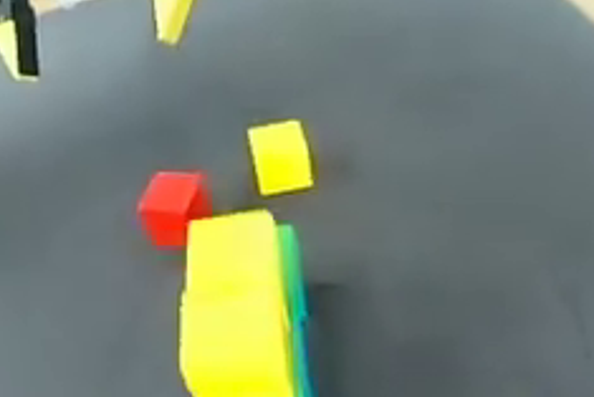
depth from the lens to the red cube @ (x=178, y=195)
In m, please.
About 0.28 m.

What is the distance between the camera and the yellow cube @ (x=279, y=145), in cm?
Roughly 30 cm.

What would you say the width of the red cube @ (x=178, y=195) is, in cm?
My estimate is 4 cm.

